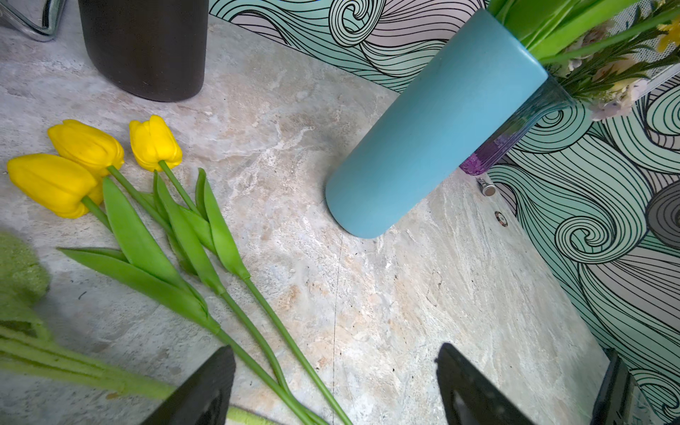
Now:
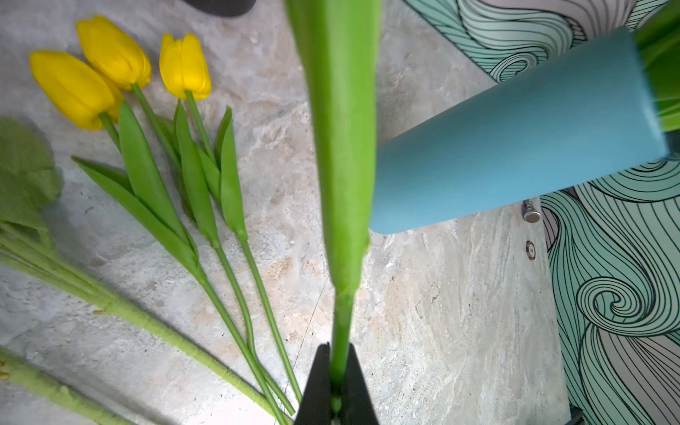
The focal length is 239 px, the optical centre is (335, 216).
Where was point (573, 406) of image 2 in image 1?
[605, 348]
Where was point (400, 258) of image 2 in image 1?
[395, 257]
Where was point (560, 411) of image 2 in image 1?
[597, 356]
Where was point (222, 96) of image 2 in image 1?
[192, 161]
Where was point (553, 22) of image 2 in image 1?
[437, 46]
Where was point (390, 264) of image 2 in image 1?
[388, 265]
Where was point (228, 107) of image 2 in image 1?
[201, 169]
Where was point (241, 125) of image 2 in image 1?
[216, 181]
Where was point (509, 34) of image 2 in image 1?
[410, 63]
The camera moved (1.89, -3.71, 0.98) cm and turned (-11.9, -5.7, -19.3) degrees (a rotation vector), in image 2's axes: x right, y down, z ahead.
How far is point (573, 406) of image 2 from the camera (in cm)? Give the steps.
In image 1: (605, 348)
Lens distortion: small, but non-square pixels can throw off triangulation
Depth ≈ 57.0 cm
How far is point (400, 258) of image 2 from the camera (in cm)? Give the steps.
In image 1: (395, 257)
Lens distortion: small
Without the rotation = (395, 257) rotated by (11.9, 5.7, 19.3) degrees = (410, 230)
Disparity in y = 230 − 258 = -28 px
Pixels from centre = 230 − 216 = 14 px
Depth = (focal length × move down − pixels from centre × move ahead) ÷ disparity = (239 × (-3.71) − 14 × 0.98) ÷ (-28) = (-886.69 − 13.72) ÷ (-28) = -900.41 ÷ (-28) = 32.2 cm
